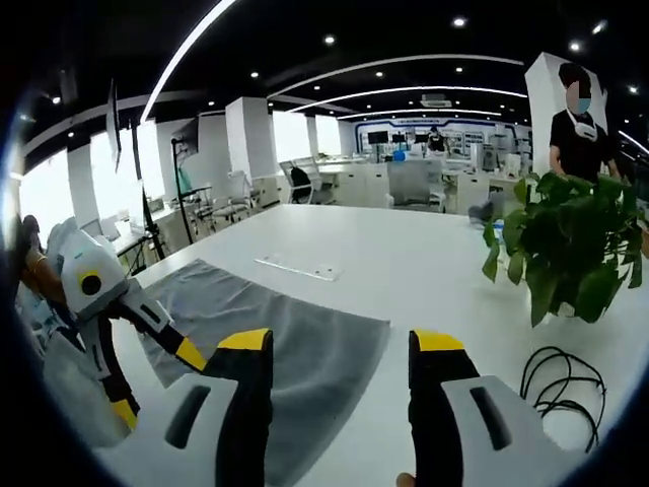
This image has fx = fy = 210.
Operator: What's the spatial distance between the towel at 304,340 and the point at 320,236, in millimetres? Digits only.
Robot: 470
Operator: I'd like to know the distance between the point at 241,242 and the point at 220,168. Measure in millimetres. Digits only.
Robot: 4657
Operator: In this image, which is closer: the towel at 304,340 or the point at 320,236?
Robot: towel at 304,340
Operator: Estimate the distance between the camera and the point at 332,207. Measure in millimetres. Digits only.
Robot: 1145
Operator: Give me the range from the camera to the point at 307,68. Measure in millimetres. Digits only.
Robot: 3168
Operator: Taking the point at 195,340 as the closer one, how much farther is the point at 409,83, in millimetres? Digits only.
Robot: 3632
